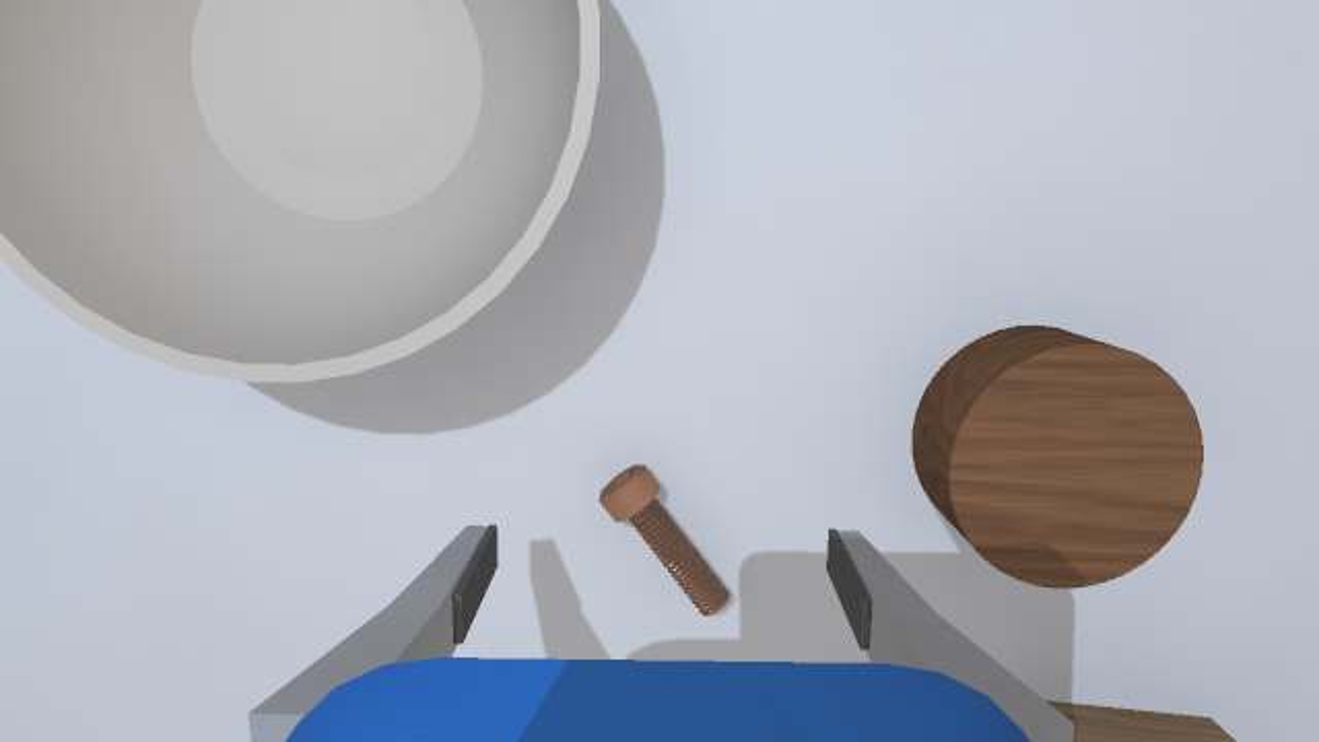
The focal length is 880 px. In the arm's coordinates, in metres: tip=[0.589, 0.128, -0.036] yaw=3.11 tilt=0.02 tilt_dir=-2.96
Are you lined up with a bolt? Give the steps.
Bolt: at (662, 536)
Spot straight below the gripper: (659, 491)
Gap right in the image ≈ 0.000 m
Gap up in the image ≈ -0.007 m
Image right, in the arm's axes = (cos(yaw), sin(yaw)) = (cos(3.11), sin(3.11)) = (-1.000, 0.032)
Image up, in the arm's axes = (-sin(yaw), cos(yaw)) = (-0.032, -1.000)
Move = gap right × image right + gap up × image up = 0.000 × (-1.000, 0.032) + (-0.007) × (-0.032, -1.000) = (0.000, 0.007) m
New position = tip + move = (0.589, 0.128) + (0.000, 0.007) = (0.589, 0.135) m
Length of the move = √(0.000² + 0.007²) = 0.007 m
Lined up (within 0.02 m)? 0.007 < 0.02, so yes
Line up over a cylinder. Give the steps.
Cylinder: at (1058, 454)
Spot straight below the gripper: (659, 491)
Gap right in the image ≈ 0.075 m
Gap up in the image ≈ 0.016 m
Image right, in the arm's axes = (cos(yaw), sin(yaw)) = (cos(3.11), sin(3.11)) = (-1.000, 0.032)
Image up, in the arm's axes = (-sin(yaw), cos(yaw)) = (-0.032, -1.000)
Move = gap right × image right + gap up × image up = 0.075 × (-1.000, 0.032) + 0.016 × (-0.032, -1.000) = (-0.076, -0.014) m
New position = tip + move = (0.589, 0.128) + (-0.076, -0.014) = (0.513, 0.114) m
Length of the move = √((-0.076)² + (-0.014)²) = 0.077 m
Already lined up (within 0.02 m)? 0.077 ≥ 0.02, so no
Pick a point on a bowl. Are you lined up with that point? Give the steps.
Bowl: at (285, 170)
Spot straight below the gripper: (659, 491)
Gap right in the image ≈ -0.076 m
Gap up in the image ≈ 0.068 m
Image right, in the arm's axes = (cos(yaw), sin(yaw)) = (cos(3.11), sin(3.11)) = (-1.000, 0.032)
Image up, in the arm's axes = (-sin(yaw), cos(yaw)) = (-0.032, -1.000)
Move = gap right × image right + gap up × image up = -0.076 × (-1.000, 0.032) + 0.068 × (-0.032, -1.000) = (0.074, -0.070) m
New position = tip + move = (0.589, 0.128) + (0.074, -0.070) = (0.663, 0.058) m
Length of the move = √(0.074² + (-0.070)²) = 0.102 m
Lined up (within 0.02 m)? 0.102 ≥ 0.02, so no
